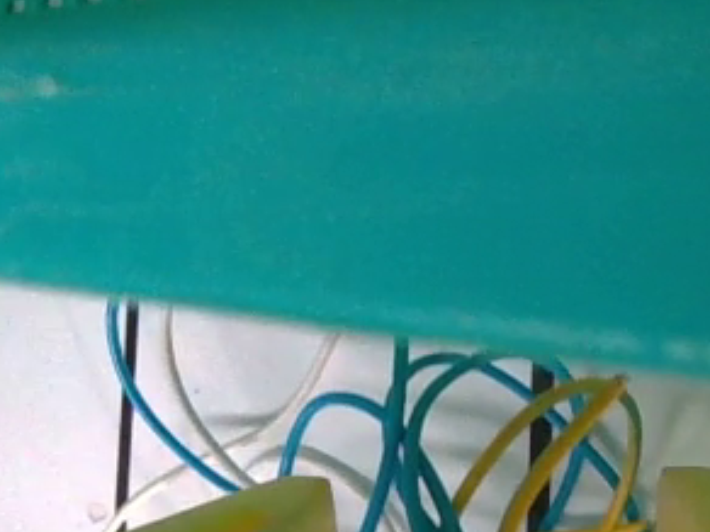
farther from lens, point <635, 421> or point <64, 341>: Point <64, 341>
point <278, 508> depth (from camera): 85mm
measured depth of point <327, 409>: 178mm
distance camera to point <47, 380>: 232mm
